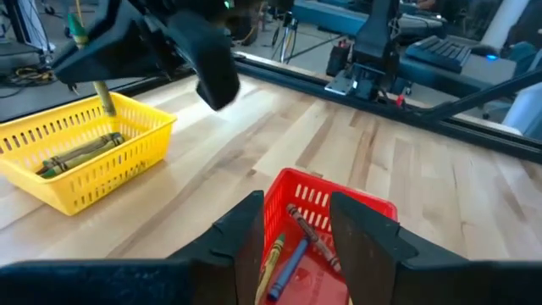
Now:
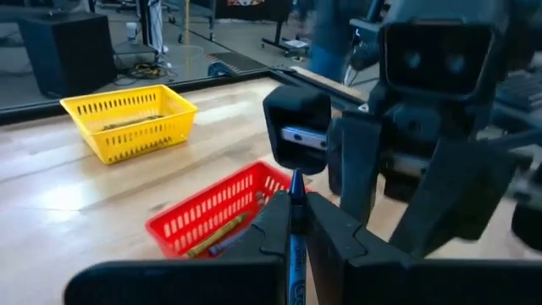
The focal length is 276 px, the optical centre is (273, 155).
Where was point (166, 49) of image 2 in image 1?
[53, 47]
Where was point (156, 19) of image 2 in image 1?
[30, 10]
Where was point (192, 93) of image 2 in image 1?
[142, 97]
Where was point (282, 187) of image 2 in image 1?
[319, 194]
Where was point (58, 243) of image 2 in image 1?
out of view
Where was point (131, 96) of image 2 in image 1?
[73, 113]
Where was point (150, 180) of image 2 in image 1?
[144, 223]
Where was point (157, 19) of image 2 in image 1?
[31, 10]
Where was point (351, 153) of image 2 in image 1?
moved
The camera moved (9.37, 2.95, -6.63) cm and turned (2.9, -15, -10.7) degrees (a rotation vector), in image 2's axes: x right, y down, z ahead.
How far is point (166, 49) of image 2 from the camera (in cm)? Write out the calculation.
In image 1: (53, 47)
Lens distortion: small
Corrected for the turn = (53, 47) rotated by (-2.9, 15, 10.7) degrees = (173, 50)
Disparity in x = 173 - 166 = 7 px, too small to triangulate
Depth: about 340.4 cm
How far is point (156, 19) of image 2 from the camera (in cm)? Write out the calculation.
In image 1: (30, 10)
Lens distortion: small
Corrected for the turn = (30, 10) rotated by (-2.9, 15, 10.7) degrees = (163, 19)
Disparity in x = 163 - 156 = 7 px, too small to triangulate
Depth: about 307.2 cm
